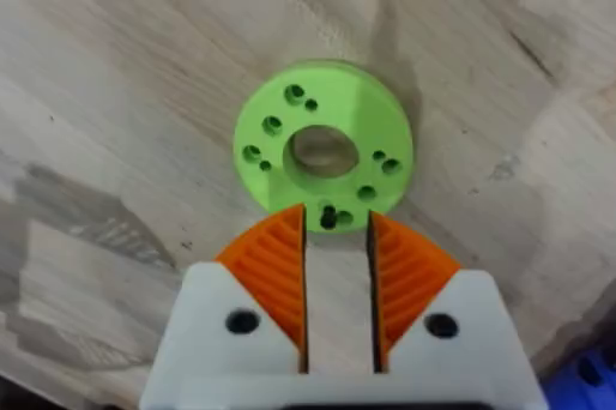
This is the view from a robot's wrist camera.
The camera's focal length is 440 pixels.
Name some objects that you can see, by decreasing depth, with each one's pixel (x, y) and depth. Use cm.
1. black plastic part: [328, 219]; 22.6 cm
2. green round disc: [343, 96]; 19.5 cm

